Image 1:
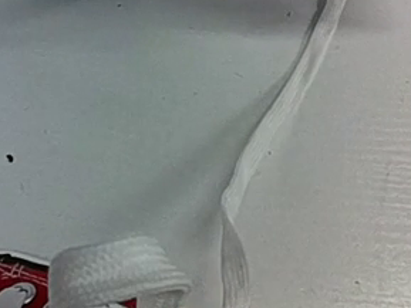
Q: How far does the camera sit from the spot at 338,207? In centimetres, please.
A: ~19.0 centimeters
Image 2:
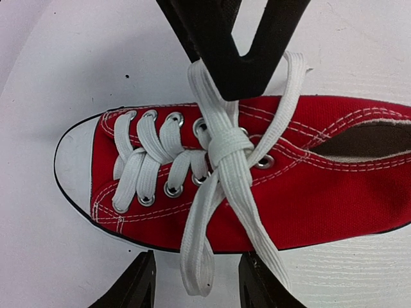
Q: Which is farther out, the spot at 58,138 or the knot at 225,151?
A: The spot at 58,138
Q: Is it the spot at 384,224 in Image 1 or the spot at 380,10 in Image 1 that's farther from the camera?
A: The spot at 380,10 in Image 1
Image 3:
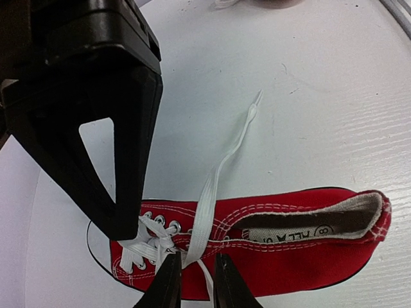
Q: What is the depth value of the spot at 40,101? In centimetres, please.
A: ~6.3 centimeters
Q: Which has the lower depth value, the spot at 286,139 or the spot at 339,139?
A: The spot at 339,139
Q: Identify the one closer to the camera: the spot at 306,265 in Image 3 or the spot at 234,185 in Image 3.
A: The spot at 306,265 in Image 3
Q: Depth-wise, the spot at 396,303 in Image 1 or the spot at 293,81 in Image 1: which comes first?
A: The spot at 396,303 in Image 1
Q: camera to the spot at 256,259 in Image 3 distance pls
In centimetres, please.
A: ~11.1 centimeters
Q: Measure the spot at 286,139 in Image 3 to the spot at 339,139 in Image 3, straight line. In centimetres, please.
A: ~4.5 centimeters
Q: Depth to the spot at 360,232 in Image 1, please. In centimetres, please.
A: ~18.4 centimeters
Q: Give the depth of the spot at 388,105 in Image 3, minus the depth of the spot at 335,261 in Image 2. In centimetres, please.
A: 2.8 centimeters
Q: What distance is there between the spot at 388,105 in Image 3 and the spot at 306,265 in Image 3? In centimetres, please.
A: ~14.4 centimeters
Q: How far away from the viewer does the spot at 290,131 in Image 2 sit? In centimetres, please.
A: ~8.0 centimeters
